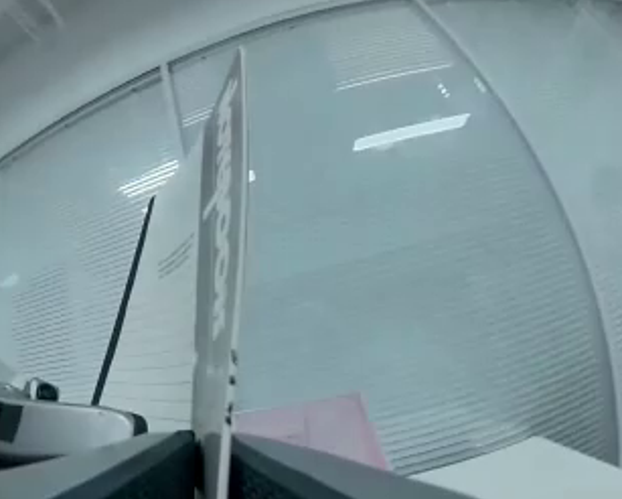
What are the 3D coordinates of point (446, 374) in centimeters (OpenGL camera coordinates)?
(35.4, -29.7, -74.9)

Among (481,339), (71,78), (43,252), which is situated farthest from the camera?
(71,78)

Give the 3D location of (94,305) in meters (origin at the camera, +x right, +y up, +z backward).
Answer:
(-0.715, -0.178, -0.837)

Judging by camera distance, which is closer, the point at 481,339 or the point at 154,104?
the point at 481,339

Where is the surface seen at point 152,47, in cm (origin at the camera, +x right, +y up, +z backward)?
(-65.4, 96.8, -117.8)

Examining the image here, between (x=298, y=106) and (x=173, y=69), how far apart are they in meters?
0.596

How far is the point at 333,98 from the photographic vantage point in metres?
1.015

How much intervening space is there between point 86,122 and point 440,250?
1.462 metres

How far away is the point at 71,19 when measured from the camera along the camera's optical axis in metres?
1.390

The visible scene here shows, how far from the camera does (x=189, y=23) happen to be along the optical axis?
1208mm

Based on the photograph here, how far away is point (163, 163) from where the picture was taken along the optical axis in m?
0.978

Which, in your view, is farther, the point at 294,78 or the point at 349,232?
the point at 294,78

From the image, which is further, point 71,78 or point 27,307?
point 71,78

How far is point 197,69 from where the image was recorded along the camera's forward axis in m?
1.109

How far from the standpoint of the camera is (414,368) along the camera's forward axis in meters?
0.755

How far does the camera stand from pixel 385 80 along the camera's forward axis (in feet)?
3.379

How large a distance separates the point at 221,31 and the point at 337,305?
1.210 metres

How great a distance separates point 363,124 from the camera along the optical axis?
3.204 ft

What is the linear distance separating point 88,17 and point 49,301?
180.2 centimetres

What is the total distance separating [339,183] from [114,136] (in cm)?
90.3

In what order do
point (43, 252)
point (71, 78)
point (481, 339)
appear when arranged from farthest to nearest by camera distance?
point (71, 78)
point (43, 252)
point (481, 339)

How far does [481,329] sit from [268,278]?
0.573m

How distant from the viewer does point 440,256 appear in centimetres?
83.9
